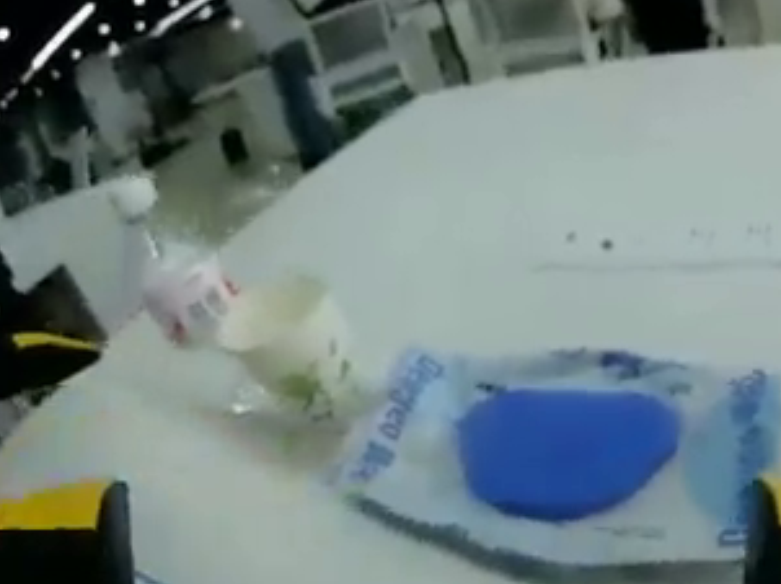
Give the true size of the paper cup @ [285, 332] along its longest axis. Report lengths in m. Answer in JSON.

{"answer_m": 0.097}

How far away does the paper cup @ [285, 332] sit from the point where this was shot (m)? Answer in JSON.

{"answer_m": 0.281}

